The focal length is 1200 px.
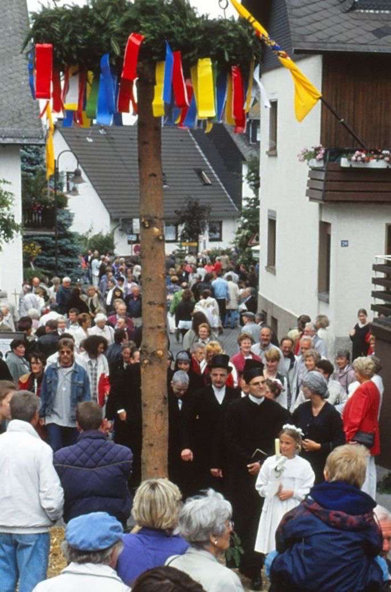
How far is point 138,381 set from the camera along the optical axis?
39.1 ft

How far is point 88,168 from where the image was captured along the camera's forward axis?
70562 millimetres

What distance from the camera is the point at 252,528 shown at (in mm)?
9602

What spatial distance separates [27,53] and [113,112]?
2.73 ft

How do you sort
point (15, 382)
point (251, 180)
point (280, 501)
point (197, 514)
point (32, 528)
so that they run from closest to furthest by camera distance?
point (197, 514) → point (32, 528) → point (280, 501) → point (15, 382) → point (251, 180)

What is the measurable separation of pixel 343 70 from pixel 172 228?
49.6 meters

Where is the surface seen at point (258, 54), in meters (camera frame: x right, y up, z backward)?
(0.42, 1.62, -8.06)

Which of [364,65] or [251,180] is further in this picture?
[251,180]

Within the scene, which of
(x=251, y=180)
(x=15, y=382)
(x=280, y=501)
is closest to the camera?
(x=280, y=501)

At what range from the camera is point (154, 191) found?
8.17 meters

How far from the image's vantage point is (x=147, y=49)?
7793mm

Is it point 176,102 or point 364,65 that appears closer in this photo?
point 176,102

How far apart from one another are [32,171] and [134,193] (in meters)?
25.9

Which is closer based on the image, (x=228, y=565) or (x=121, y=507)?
(x=121, y=507)

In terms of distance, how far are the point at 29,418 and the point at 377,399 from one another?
5.04m

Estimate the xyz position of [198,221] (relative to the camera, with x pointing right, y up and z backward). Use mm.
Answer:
(171, 4051, -65625)

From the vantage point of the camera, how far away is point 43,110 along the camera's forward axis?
821 cm

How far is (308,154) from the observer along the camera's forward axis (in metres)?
23.9

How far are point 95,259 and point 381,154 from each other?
90.6 feet

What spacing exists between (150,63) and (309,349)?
684 centimetres

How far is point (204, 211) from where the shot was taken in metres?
66.4

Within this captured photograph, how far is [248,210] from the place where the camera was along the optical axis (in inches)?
1893

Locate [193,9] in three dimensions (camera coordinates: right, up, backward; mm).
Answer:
(-13, 1839, -7734)
